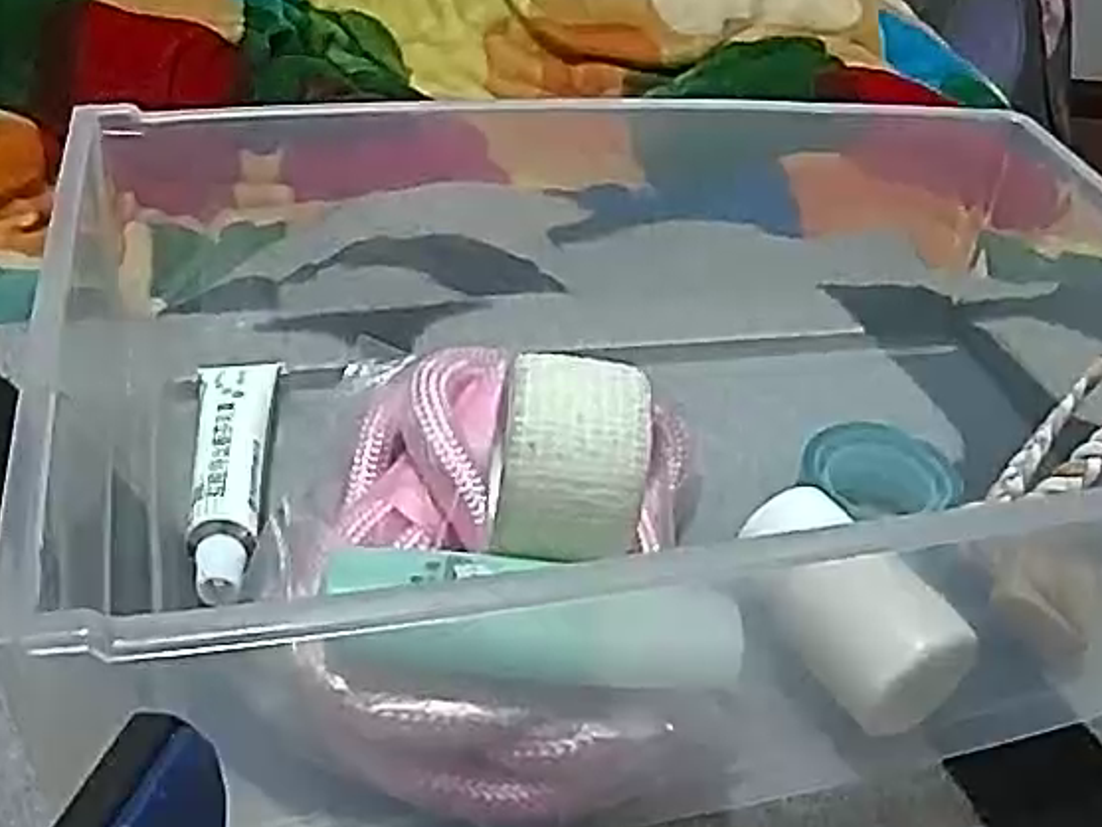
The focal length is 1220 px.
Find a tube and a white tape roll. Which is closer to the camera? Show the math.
Tube: at (238, 400), depth ≈ 27.0 cm
White tape roll: at (568, 481), depth ≈ 20.2 cm
Comparison: 20.2 < 27.0
Answer: white tape roll
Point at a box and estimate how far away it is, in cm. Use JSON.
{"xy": [798, 268], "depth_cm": 34.5}
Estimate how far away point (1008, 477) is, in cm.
29.4
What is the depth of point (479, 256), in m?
0.306
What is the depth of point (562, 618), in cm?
16.3
